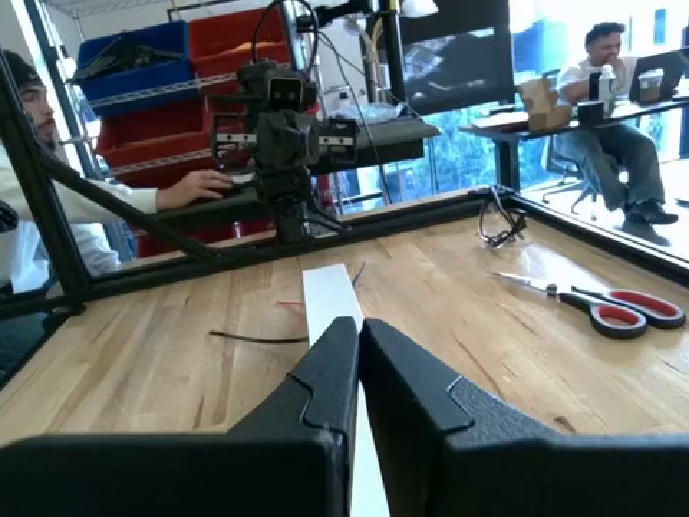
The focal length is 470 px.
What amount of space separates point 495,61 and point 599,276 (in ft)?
9.685

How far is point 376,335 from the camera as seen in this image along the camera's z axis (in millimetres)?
93

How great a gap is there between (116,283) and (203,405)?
15.16 inches

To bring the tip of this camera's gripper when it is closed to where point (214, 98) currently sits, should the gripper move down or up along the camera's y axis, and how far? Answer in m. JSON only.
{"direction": "up", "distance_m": 0.208}

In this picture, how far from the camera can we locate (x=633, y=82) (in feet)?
7.287

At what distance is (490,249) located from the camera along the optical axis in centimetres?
62.1

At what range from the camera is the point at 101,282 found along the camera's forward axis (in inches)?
28.58

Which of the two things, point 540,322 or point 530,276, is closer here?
point 540,322

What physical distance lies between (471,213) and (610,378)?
427 millimetres

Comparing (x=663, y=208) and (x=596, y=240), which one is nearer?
(x=596, y=240)

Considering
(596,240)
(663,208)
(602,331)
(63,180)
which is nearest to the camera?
(602,331)

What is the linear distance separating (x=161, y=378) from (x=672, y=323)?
0.466 m

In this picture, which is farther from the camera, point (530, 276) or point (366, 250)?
point (366, 250)

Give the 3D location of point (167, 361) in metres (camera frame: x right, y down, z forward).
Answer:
(-0.188, 0.109, 0.482)

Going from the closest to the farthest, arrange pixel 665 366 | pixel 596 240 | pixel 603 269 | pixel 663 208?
1. pixel 665 366
2. pixel 603 269
3. pixel 596 240
4. pixel 663 208

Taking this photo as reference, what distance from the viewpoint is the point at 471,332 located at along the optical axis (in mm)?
448

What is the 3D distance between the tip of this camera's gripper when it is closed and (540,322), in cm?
38.4

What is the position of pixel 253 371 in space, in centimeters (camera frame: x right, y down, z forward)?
(-8.8, 10.8, 44.0)

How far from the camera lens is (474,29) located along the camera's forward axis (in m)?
2.990

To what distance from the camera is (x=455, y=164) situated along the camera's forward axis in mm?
3165

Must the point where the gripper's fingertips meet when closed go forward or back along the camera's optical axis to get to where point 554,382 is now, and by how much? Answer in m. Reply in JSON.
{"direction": "forward", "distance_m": 0.256}

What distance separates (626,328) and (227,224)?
62.5 cm

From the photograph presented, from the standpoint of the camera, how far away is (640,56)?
2.207 metres

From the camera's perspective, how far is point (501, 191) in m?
0.764

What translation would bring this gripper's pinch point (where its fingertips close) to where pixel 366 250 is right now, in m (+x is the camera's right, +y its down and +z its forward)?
(0.027, -0.030, 0.579)

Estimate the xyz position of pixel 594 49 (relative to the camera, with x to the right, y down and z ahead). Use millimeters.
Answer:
(1192, -997, 2272)

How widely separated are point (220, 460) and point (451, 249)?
0.628 metres
